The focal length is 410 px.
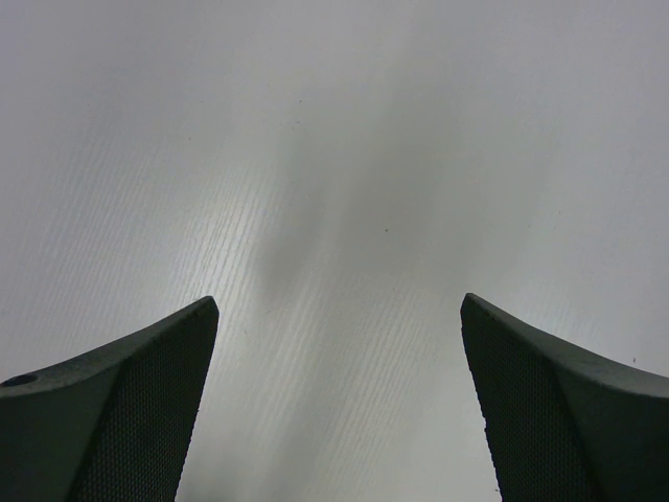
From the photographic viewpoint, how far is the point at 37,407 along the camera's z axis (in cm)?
6.2

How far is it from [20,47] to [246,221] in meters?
0.175

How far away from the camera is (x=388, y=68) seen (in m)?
0.281

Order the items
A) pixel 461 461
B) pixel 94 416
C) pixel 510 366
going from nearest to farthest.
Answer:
pixel 94 416
pixel 510 366
pixel 461 461

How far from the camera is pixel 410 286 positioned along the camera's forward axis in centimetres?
29.3

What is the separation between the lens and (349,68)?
0.278 metres

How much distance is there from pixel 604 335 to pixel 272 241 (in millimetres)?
264

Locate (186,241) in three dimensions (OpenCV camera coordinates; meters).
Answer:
(-0.103, -0.008, 0.273)

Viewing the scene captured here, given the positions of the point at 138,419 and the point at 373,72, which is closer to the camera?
the point at 138,419

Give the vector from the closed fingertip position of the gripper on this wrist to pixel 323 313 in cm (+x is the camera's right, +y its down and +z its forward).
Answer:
(-1.0, 2.4, 13.8)

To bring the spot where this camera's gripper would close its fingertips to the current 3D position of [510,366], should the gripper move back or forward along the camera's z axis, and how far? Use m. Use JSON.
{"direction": "back", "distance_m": 0.045}

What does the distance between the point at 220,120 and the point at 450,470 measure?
30.1 cm

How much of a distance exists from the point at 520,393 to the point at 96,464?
3.65 inches

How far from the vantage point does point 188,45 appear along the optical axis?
26.5cm

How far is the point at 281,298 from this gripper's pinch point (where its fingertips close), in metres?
0.140

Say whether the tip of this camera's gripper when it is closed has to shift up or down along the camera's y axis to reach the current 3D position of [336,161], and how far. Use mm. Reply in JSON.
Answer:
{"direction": "up", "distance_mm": 81}

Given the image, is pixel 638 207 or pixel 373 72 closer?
pixel 373 72

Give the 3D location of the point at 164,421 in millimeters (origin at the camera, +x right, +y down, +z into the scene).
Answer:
(-45, 44, 105)

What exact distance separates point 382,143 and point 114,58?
7.18 inches

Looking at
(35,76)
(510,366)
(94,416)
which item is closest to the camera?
(94,416)

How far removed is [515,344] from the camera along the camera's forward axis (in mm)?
101

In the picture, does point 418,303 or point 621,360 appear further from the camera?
point 621,360

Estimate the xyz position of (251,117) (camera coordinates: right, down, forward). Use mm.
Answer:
(-59, -90, 273)

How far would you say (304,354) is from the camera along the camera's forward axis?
0.288 m

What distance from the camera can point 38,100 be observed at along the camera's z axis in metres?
0.257

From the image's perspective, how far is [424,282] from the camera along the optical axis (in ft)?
0.965

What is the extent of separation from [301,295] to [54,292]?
16.1cm
